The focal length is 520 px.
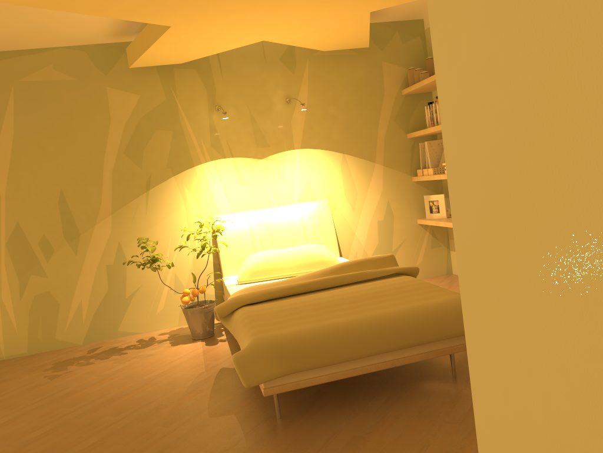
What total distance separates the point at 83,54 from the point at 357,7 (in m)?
2.25

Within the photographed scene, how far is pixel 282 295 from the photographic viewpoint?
3.04m

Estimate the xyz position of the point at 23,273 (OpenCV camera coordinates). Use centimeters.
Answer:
(-222, 38, 418)

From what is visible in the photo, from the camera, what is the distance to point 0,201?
4118mm

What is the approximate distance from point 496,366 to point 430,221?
3.99m

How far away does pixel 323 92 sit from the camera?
4.65 metres

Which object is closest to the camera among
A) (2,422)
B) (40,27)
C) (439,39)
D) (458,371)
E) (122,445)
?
(439,39)

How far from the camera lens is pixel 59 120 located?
13.7 feet

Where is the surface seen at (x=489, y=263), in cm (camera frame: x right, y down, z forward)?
(26, 5, 74)

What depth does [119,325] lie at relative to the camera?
437 cm

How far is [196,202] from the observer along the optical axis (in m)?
4.45

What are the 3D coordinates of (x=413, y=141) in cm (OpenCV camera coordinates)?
(105, -79, 487)

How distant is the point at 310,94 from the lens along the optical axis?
4.62m

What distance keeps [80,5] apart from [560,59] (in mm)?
2794

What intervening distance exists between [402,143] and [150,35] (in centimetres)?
240

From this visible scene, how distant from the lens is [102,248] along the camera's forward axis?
4308 mm

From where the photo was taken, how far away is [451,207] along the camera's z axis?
816 millimetres

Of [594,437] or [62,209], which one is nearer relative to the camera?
[594,437]

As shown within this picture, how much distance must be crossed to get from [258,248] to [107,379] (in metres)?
1.59

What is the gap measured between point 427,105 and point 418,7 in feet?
2.70

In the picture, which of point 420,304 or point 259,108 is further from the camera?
point 259,108

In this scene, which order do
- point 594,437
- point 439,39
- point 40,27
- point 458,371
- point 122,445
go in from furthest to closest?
point 40,27 → point 458,371 → point 122,445 → point 439,39 → point 594,437

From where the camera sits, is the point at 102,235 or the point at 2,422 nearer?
the point at 2,422
